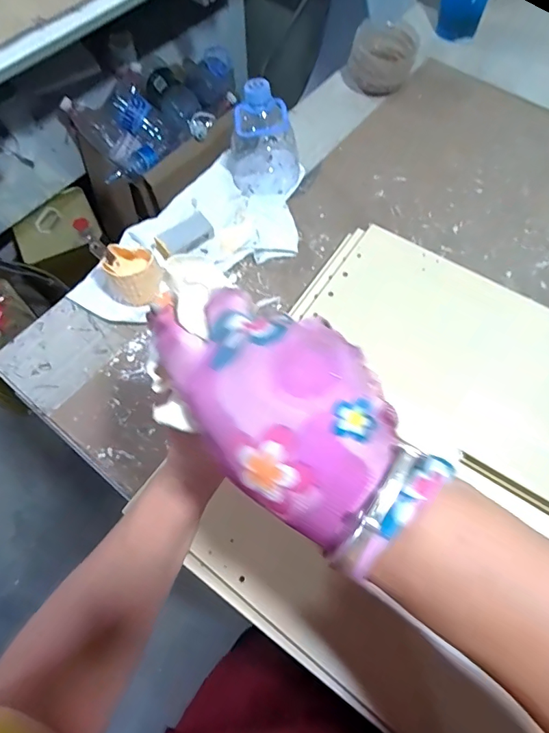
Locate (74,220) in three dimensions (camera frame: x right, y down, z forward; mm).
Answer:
(-627, -457, 1438)

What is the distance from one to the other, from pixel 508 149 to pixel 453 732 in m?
0.71

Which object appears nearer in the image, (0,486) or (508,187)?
(508,187)

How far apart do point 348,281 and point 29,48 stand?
82.0 cm

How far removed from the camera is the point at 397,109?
0.72m

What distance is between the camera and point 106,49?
1.29 metres

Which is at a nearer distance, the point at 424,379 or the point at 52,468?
the point at 424,379

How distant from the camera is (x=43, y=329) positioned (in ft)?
1.86

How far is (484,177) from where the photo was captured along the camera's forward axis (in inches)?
25.68

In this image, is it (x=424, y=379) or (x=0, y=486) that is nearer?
(x=424, y=379)

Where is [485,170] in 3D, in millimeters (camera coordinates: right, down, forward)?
(304, -281, 659)

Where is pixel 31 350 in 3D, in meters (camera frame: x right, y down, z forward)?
(-0.291, -0.019, 0.548)

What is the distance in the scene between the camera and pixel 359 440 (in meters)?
0.18

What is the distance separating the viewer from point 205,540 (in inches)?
15.34

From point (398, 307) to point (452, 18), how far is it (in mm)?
622

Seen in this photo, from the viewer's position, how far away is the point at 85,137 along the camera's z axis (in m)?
1.34

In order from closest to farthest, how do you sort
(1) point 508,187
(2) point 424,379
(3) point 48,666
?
1. (3) point 48,666
2. (2) point 424,379
3. (1) point 508,187

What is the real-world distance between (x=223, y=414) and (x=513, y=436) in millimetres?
395

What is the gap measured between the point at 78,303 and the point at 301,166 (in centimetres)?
36.9

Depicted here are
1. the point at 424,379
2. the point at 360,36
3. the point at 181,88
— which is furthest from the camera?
the point at 181,88

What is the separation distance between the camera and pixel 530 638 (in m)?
0.15

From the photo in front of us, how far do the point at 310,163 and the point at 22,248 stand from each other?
1099 mm

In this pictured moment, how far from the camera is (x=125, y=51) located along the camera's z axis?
4.451 feet
